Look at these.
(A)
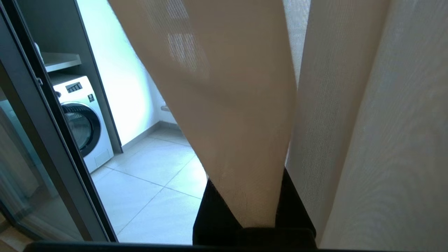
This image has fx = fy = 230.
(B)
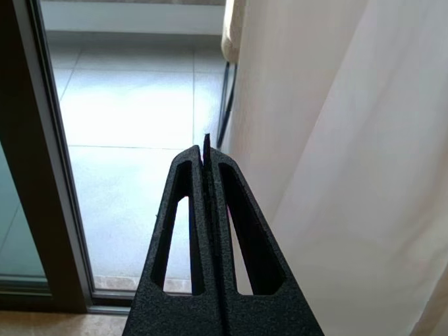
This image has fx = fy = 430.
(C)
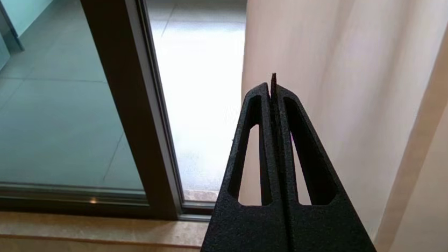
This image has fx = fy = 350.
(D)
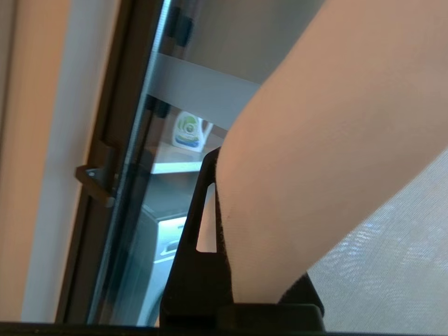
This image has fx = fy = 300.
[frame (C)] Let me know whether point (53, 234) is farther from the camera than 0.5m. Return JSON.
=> {"value": true}
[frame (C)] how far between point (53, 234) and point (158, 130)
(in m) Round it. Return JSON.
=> {"value_m": 0.6}
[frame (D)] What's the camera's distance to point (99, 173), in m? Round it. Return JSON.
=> {"value_m": 0.6}
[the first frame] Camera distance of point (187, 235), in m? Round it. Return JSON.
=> {"value_m": 1.5}
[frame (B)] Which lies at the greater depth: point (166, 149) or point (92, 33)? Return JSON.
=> {"value": "point (92, 33)"}
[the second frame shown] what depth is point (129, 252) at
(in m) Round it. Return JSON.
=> {"value_m": 1.3}
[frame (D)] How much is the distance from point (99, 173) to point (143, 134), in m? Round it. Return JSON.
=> {"value_m": 0.1}
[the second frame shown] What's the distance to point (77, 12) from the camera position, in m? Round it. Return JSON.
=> {"value_m": 2.3}
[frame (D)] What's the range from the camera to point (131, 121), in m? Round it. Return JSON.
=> {"value_m": 0.5}
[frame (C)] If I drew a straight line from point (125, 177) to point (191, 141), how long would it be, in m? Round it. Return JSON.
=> {"value_m": 0.4}
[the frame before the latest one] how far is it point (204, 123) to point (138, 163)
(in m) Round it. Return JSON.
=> {"value_m": 0.6}
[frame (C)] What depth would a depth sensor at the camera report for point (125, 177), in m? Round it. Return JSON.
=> {"value_m": 1.1}
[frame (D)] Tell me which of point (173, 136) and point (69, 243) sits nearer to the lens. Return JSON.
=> {"value": "point (173, 136)"}
